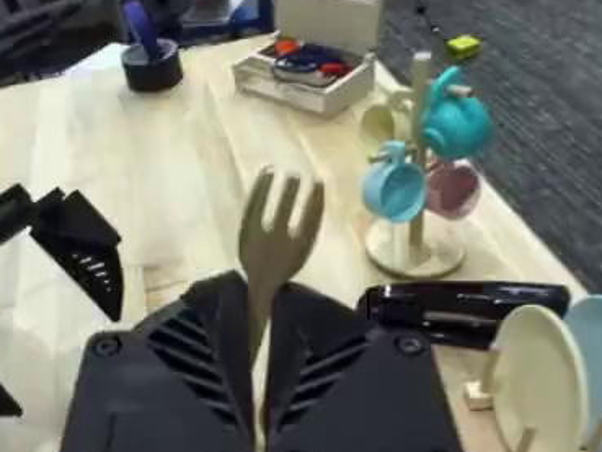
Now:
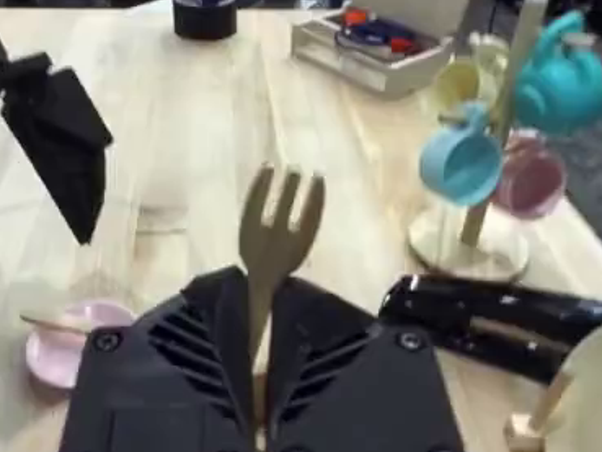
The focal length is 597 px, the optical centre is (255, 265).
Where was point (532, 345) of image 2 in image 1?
[475, 324]
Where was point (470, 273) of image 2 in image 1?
[421, 270]
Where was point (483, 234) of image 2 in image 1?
[425, 235]
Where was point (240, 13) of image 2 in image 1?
[183, 58]
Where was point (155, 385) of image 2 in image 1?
on the gripper
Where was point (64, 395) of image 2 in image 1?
hidden
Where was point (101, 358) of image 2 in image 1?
on the gripper
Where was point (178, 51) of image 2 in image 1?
[136, 107]
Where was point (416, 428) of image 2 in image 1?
on the gripper
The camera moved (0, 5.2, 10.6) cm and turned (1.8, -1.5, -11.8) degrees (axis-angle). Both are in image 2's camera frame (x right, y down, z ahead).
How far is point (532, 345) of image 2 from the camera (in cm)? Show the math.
In image 1: (475, 324)
Lens distortion: small
Without the rotation = (475, 324) rotated by (-1.8, 1.5, 11.8) degrees = (475, 390)
Disparity in x = 475 − 532 = -57 px
Pixels from centre = 475 − 255 = 220 px
Depth = (focal length × move right − pixels from centre × move ahead) ÷ disparity = (597 × 0 − 220 × 10.6) ÷ (-57) = (0 − 2332) ÷ (-57) = -2332 ÷ (-57) = 40.9 cm
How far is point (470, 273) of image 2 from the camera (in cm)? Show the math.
In image 1: (421, 270)
Lens distortion: small
Without the rotation = (421, 270) rotated by (-1.8, 1.5, 11.8) degrees = (432, 325)
Disparity in y = 325 − 273 = 52 px
Pixels from centre = 325 − 265 = 60 px
Depth = (focal length × move down − pixels from centre × move ahead) ÷ disparity = (597 × 5.2 − 60 × 10.6) ÷ 52 = (3104.4 − 636) ÷ 52 = 2468.4 ÷ 52 = 47.5 cm
